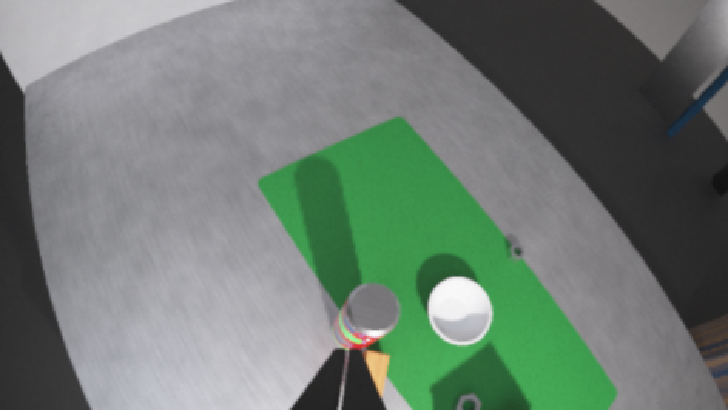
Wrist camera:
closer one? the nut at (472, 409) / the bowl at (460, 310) the nut
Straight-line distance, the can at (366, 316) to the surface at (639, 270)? around 60.9 centimeters
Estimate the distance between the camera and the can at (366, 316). around 33.2 centimeters
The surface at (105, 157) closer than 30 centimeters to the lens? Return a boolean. false
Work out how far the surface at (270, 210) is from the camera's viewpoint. around 51.4 centimeters
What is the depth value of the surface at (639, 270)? around 59.0 centimeters
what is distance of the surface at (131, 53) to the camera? around 61.9 centimeters
